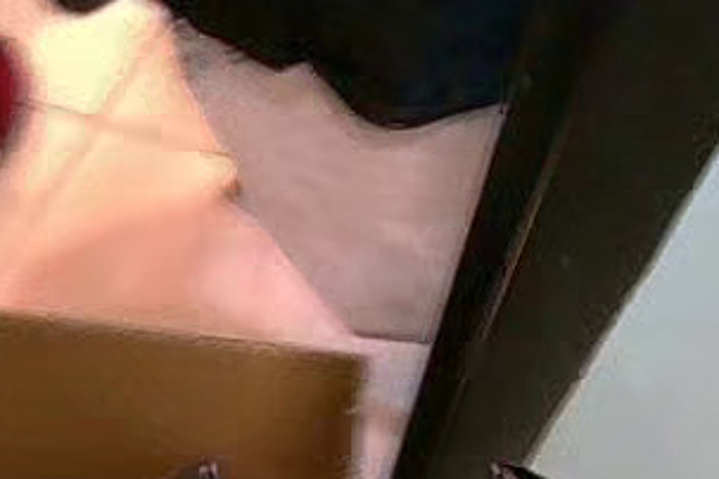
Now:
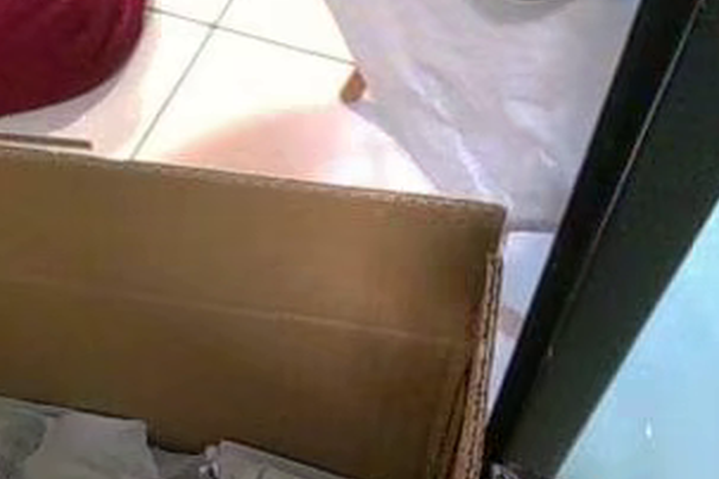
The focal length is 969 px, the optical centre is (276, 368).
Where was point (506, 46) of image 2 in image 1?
[377, 168]
